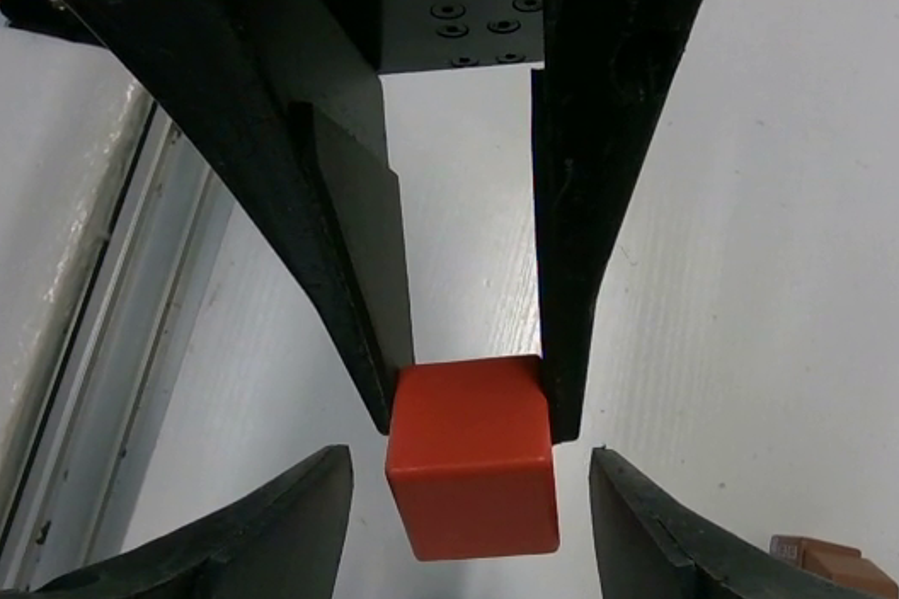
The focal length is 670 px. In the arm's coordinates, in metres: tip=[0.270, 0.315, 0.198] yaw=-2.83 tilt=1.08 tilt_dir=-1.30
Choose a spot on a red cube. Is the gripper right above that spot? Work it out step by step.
Red cube: at (469, 446)
Where the gripper would land: (467, 463)
Gap right in the picture ~ 0.000 m
Gap up in the picture ~ 0.001 m
Picture right, in the arm's axes = (cos(yaw), sin(yaw)) = (cos(-2.83), sin(-2.83)) = (-0.952, -0.307)
Picture up, in the arm's axes = (-sin(yaw), cos(yaw)) = (0.307, -0.952)
Move = gap right * picture right + gap up * picture up = 0.000 * (-0.952, -0.307) + 0.001 * (0.307, -0.952) = (0.000, -0.001) m
Target = tip + move = (0.270, 0.315) + (0.000, -0.001) = (0.270, 0.314) m
Distance to move = sqrt(0.000**2 + (-0.001)**2) = 0.001 m
Lined up (within 0.02 m)? 0.001 < 0.02, so yes
